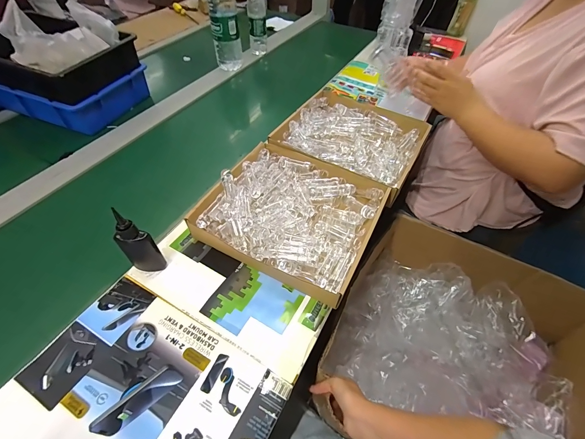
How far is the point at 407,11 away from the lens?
1.052 metres

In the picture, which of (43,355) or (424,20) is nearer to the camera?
(43,355)

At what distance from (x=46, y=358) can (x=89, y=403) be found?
101 millimetres

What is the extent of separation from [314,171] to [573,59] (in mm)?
469

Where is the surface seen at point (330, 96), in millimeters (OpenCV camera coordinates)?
(106, -342, 808)

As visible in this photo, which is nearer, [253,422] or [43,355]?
[253,422]

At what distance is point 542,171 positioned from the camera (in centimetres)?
53.5

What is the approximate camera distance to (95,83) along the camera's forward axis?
723 mm

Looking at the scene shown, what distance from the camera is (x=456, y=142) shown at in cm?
76.6

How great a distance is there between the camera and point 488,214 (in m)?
0.772

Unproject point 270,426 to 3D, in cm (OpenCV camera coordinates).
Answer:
(-2.8, 26.6, 37.3)

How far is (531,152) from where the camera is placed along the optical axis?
1.765 ft

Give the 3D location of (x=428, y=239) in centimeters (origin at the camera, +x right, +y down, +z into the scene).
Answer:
(41.1, 6.0, 87.7)

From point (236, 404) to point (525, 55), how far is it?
0.789 m

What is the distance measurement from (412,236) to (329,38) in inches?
47.55

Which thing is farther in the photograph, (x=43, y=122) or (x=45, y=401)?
(x=43, y=122)

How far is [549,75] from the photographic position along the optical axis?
1.684 ft

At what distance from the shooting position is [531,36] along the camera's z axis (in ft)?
1.877

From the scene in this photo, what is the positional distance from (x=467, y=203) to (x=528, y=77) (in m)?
0.313

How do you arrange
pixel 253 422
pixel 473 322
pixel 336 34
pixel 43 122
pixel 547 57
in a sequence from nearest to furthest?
pixel 253 422 → pixel 547 57 → pixel 473 322 → pixel 43 122 → pixel 336 34

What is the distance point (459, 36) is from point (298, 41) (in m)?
0.770

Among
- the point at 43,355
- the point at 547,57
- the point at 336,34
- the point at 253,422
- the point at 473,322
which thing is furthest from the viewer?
the point at 336,34

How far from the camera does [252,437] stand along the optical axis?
0.364 meters
